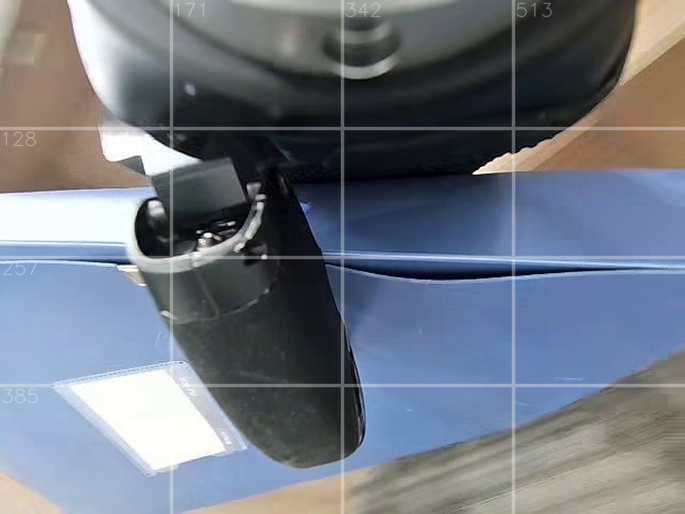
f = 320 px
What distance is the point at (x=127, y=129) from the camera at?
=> roughly 0.061 m
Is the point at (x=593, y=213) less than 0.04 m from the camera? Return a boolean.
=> false
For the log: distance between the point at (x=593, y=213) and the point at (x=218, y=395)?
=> roughly 0.107 m
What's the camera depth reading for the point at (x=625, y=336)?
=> roughly 0.097 m
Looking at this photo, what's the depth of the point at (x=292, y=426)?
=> roughly 0.081 m
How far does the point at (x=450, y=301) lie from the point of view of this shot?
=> roughly 0.089 m
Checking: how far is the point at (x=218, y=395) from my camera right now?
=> roughly 0.074 m
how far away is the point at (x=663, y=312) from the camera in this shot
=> roughly 0.090 m
